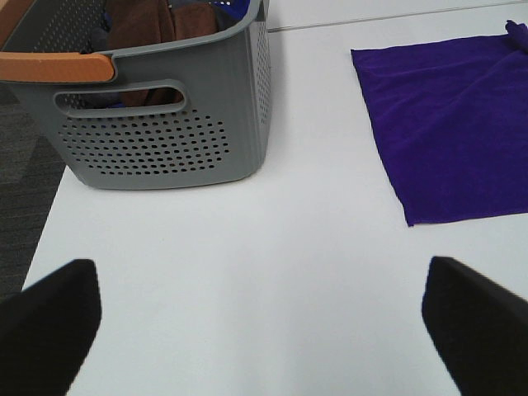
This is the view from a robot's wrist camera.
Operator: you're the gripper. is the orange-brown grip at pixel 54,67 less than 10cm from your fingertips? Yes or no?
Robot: No.
